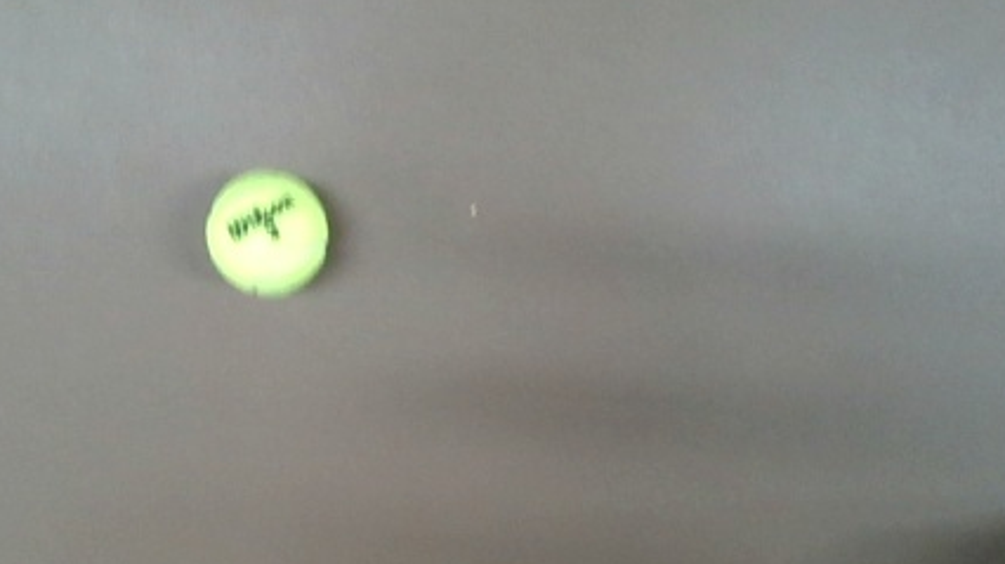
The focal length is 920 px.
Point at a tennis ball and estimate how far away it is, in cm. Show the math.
Position in the image: (265, 227)
Endpoints: (266, 171), (266, 296)
Apparent size = 296 - 171 = 125 px
Physical size ≈ 7.0 cm
Distance = focal length · physical size / apparent size = 920 · 7.0 / 125 = 51.5 cm
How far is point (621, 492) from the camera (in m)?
0.593
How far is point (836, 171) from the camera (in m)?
0.561
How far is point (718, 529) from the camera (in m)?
0.600
